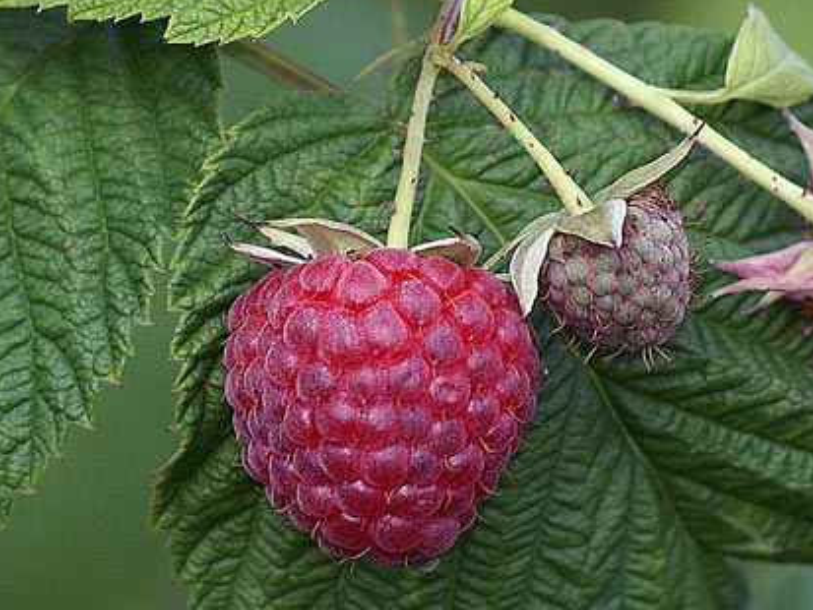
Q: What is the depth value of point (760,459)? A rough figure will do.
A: I'd say 169 millimeters.
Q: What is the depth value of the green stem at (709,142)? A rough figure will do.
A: I'd say 159 millimeters.
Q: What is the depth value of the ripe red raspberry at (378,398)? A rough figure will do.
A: I'd say 150 millimeters.
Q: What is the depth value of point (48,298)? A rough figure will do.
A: I'd say 165 millimeters.
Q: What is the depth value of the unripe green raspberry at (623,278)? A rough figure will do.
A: I'd say 149 millimeters.
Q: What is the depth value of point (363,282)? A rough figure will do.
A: I'd say 151 millimeters.
